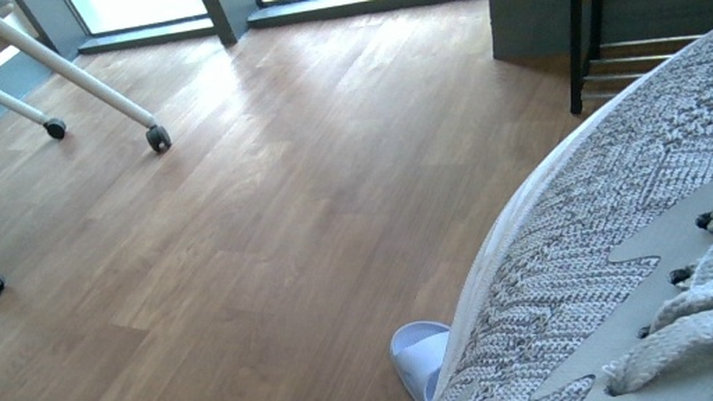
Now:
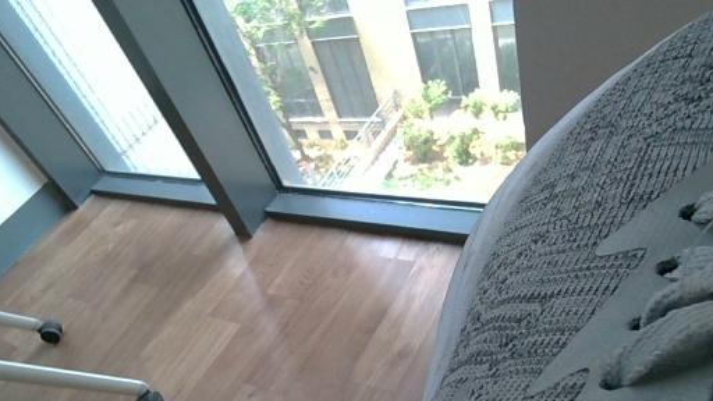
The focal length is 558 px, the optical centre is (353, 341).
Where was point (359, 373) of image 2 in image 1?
hidden
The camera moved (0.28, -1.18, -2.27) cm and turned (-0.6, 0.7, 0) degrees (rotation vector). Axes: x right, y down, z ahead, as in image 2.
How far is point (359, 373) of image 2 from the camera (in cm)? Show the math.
Same point in image 1: hidden, so can't triangulate
Depth ≈ 106.0 cm
